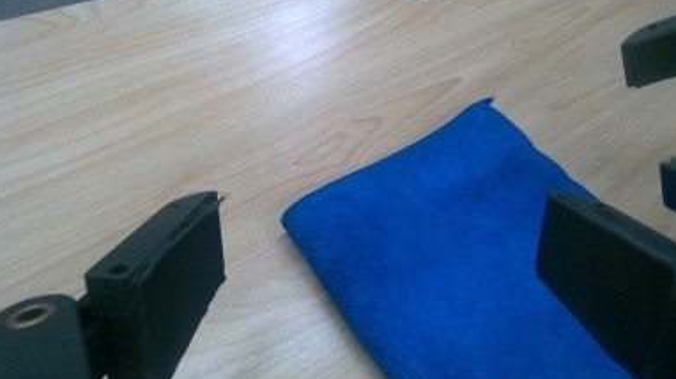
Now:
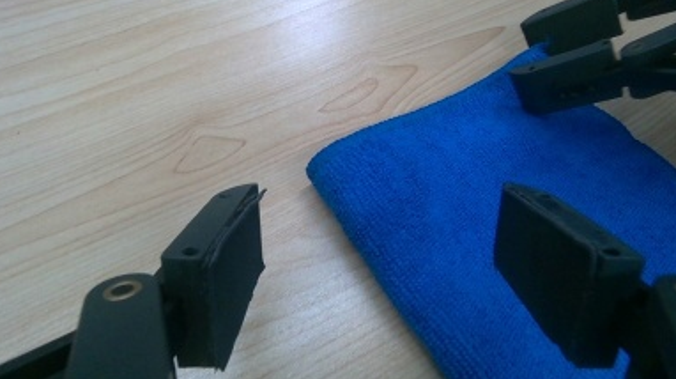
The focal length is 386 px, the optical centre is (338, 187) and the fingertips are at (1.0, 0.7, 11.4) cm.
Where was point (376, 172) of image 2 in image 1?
[340, 222]
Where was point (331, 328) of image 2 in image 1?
[304, 359]
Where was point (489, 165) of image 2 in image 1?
[442, 208]
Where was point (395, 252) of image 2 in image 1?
[356, 291]
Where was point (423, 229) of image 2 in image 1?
[382, 269]
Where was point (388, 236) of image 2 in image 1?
[350, 277]
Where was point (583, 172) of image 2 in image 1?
[525, 211]
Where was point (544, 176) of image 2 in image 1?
[491, 216]
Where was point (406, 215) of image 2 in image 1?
[366, 258]
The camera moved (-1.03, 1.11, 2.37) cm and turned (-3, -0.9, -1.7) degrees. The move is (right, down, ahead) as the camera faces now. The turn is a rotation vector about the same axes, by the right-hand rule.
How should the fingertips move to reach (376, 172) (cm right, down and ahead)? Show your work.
Match in image 1: (340, 222)
Lens distortion: small
Corrected for the turn = (340, 222) rotated by (3, 0.9, 1.7) degrees = (345, 202)
Shift in x = 345 - 376 = -31 px
Pixels from centre = 345 - 338 = 7 px
Depth = (focal length × move right - pixels from centre × move ahead) / shift = (386 × (-1.03) - 7 × 2.37) / (-31) = (-397.58 - 16.59) / (-31) = -414.17 / (-31) = 13.4 cm
Right of the camera = (x - centre x) × depth / focal length = (376 - 338) × 13.4 / 386 = 1.3 cm
Down from the camera = (y - centre y) × depth / focal length = (172 - 187) × 13.4 / 386 = -0.5 cm
From the fingertips = (right, down, depth) - fingertips = (1.3, -0.5, 13.4) - (1.0, 0.7, 11.4) = (0.3, -1.2, 2.0) cm
Would closing now pinch that exact spot? no
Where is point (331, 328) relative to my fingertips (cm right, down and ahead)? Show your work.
Match in image 1: (304, 359)
Lens distortion: small
Corrected for the turn = (304, 359) rotated by (3, 0.9, 1.7) degrees = (306, 334)
Shift in x = 306 - 331 = -25 px
Pixels from centre = 306 - 338 = -32 px
Depth = (focal length × move right - pixels from centre × move ahead) / shift = (386 × (-1.03) - (-32) × 2.37) / (-25) = (-397.58 - (-75.84)) / (-25) = -321.74 / (-25) = 12.9 cm
Right of the camera = (x - centre x) × depth / focal length = (331 - 338) × 12.9 / 386 = -0.2 cm
Down from the camera = (y - centre y) × depth / focal length = (328 - 187) × 12.9 / 386 = 4.7 cm
From the fingertips = (right, down, depth) - fingertips = (-0.2, 4.7, 12.9) - (1.0, 0.7, 11.4) = (-1.2, 4.0, 1.5) cm
Would closing now pinch that exact spot? no
